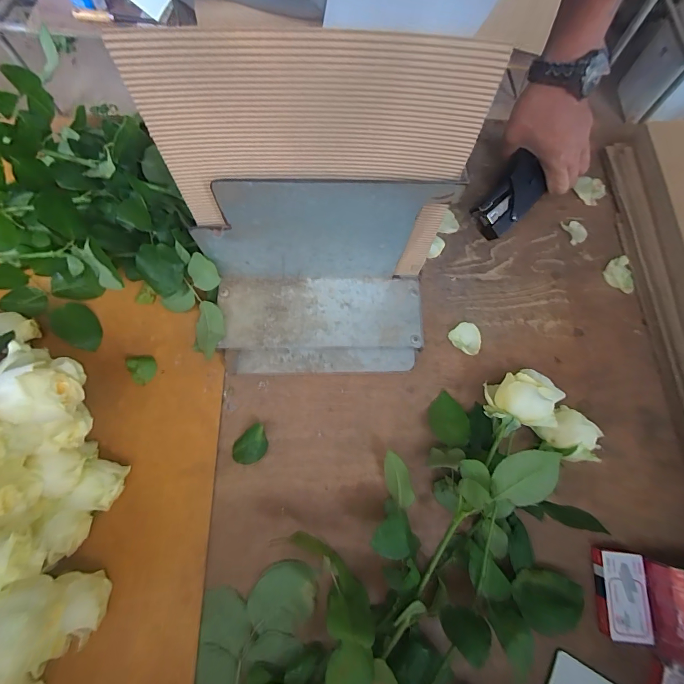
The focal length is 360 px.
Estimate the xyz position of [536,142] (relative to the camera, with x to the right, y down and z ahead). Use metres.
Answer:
(0.223, -0.229, 0.416)

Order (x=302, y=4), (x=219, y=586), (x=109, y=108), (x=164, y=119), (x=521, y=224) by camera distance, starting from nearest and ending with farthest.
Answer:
1. (x=164, y=119)
2. (x=302, y=4)
3. (x=219, y=586)
4. (x=521, y=224)
5. (x=109, y=108)

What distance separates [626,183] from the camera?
45.6cm

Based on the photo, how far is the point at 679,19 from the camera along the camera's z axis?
1242mm

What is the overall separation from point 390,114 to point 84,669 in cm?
49.3

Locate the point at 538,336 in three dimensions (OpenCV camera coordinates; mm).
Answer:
(226, -7, 418)

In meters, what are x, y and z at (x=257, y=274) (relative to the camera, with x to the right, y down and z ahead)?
(-0.091, -0.073, 0.390)

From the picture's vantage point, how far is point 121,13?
3.640 ft

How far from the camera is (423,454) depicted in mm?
370

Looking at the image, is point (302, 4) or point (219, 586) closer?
point (302, 4)

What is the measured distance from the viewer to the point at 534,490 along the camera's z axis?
0.310 m

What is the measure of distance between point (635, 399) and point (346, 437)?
0.327 meters

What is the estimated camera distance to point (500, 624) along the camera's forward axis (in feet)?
0.961

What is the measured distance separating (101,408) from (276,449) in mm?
184

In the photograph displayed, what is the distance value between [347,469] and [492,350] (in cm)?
20.8

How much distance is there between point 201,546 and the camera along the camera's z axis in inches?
13.29

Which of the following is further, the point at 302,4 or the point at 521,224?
the point at 521,224

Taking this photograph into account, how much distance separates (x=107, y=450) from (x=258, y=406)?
152 mm

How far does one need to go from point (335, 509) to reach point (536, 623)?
191mm

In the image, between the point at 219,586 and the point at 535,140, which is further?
the point at 535,140

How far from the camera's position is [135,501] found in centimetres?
34.7

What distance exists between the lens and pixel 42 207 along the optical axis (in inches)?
13.13

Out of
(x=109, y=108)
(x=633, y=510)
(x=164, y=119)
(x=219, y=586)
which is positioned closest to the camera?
(x=164, y=119)
